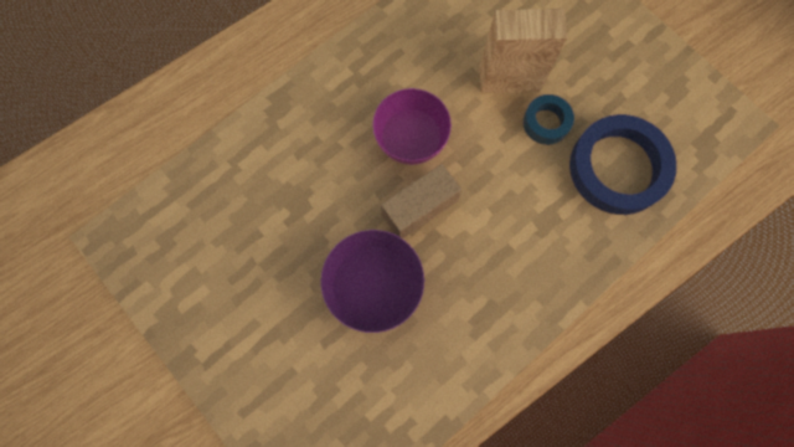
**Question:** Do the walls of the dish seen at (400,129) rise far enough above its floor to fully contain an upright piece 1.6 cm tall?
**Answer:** Yes.

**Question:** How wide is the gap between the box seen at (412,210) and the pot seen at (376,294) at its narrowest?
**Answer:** 0.6 cm.

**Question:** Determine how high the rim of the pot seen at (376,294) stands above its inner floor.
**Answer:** 4.1 cm.

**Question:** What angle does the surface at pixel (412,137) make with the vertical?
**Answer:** 90°.

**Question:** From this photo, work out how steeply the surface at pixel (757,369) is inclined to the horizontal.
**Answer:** 90°.

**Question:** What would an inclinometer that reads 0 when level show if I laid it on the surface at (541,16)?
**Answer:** 0°.

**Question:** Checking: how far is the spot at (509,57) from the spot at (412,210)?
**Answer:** 18.7 cm.

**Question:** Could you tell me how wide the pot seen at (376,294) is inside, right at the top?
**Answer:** 10.1 cm.

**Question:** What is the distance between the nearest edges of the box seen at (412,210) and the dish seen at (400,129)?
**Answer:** 1.5 cm.

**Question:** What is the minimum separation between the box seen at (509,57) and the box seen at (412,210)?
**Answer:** 11.3 cm.

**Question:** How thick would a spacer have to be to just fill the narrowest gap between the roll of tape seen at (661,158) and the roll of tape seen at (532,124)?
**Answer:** 1.3 cm.

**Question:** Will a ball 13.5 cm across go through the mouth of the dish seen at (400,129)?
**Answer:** No.

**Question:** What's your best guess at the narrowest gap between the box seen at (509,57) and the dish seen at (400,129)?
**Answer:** 5.5 cm.

